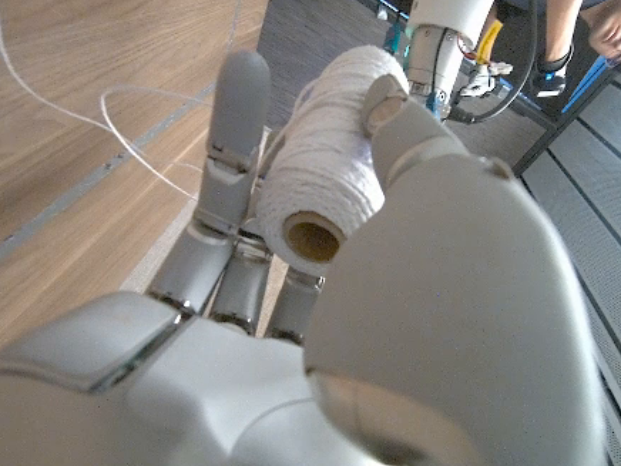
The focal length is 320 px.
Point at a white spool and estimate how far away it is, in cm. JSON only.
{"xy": [322, 195], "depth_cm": 10.1}
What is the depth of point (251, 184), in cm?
11.0
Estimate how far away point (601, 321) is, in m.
1.115
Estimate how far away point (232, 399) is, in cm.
6.0
